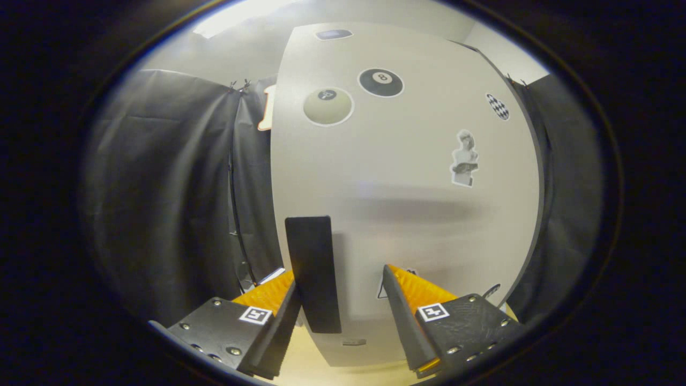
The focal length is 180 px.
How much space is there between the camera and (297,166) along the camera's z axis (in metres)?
0.14

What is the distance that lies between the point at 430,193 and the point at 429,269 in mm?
83

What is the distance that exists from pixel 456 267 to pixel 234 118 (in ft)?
3.38

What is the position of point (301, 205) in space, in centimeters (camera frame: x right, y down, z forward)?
(-3.8, 0.5, 14.1)

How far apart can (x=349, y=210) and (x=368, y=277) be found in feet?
0.24

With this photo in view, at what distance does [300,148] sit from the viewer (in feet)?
0.46

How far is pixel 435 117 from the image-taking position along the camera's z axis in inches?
5.42

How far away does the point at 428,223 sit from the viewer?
142 millimetres

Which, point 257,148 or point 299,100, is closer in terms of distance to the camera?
point 299,100

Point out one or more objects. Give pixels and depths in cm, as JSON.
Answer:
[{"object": "door", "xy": [407, 203], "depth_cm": 14.1}, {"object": "handle", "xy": [313, 273], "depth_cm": 11.3}]

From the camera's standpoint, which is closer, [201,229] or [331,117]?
[331,117]

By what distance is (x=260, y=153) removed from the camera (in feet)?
2.08

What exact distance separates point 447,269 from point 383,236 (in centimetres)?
8.3

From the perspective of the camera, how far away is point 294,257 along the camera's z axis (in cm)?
11.2

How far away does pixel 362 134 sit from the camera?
139 millimetres

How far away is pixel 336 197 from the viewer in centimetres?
14.1

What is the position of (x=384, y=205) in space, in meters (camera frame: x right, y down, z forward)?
(0.030, 0.005, 0.141)
